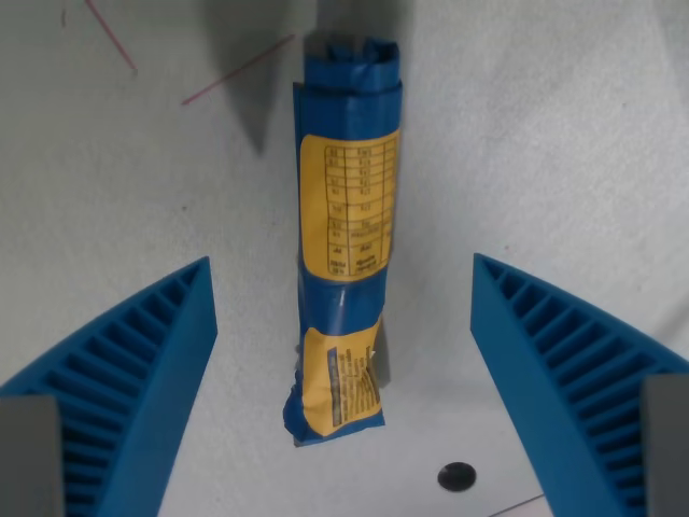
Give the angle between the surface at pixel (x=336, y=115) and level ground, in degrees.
29
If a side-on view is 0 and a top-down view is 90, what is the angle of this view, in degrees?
64
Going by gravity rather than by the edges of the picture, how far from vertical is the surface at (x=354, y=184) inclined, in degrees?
89
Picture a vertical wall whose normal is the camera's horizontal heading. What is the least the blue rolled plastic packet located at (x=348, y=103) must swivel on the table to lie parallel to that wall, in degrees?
89
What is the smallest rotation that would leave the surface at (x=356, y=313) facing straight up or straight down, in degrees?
21
